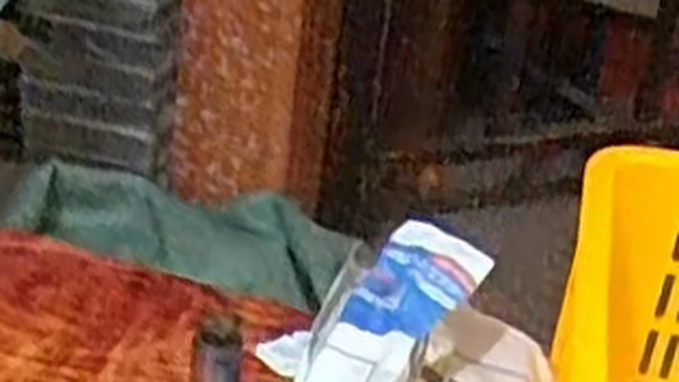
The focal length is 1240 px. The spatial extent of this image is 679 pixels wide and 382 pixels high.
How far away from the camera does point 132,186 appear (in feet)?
4.27

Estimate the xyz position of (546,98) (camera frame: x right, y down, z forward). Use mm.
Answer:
(388, -173, 2414)

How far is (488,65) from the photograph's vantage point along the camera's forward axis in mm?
2220

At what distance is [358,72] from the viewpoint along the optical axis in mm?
2092

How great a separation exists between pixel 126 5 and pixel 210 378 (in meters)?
1.40

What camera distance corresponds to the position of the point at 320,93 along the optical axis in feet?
6.67

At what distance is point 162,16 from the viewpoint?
191.8 centimetres

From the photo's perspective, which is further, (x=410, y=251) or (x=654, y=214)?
(x=654, y=214)

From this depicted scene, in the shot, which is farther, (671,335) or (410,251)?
(671,335)

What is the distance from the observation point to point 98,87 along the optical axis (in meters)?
1.98

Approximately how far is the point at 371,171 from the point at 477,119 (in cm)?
21.1

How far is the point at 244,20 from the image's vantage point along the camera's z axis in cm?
190.9

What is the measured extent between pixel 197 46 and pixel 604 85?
39.17 inches

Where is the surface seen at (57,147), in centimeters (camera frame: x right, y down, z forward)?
(-47.8, -7.4, 207.3)

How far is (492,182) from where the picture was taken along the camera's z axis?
7.993 ft

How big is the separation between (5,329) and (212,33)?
1242mm

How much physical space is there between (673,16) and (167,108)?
1.03 meters

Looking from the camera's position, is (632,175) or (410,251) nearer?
(410,251)

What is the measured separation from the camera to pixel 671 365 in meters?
0.87

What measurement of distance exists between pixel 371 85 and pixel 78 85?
1.722ft

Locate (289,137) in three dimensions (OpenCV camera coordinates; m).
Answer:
(-0.082, -0.087, 2.022)
